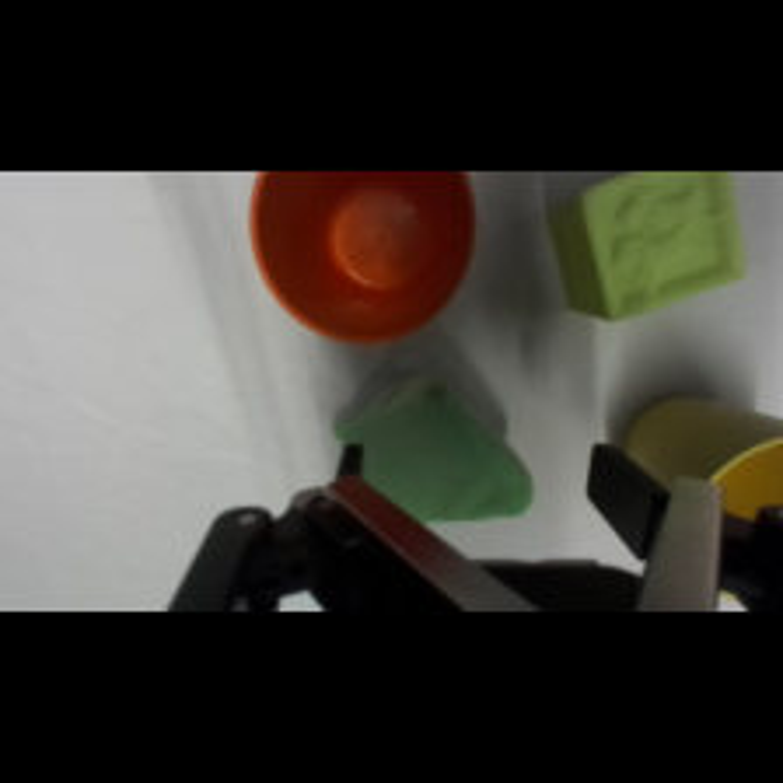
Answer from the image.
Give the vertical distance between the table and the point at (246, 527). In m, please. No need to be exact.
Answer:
0.16
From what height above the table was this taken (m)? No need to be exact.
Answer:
0.24
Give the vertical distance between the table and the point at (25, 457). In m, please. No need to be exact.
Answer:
0.00
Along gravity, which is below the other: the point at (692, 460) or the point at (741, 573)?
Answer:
point at (692, 460)
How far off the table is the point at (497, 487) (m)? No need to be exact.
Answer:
0.06
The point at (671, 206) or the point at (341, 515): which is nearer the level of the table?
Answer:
point at (671, 206)
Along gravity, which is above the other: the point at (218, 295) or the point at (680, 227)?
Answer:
point at (680, 227)
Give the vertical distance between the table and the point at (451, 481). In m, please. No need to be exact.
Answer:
0.05
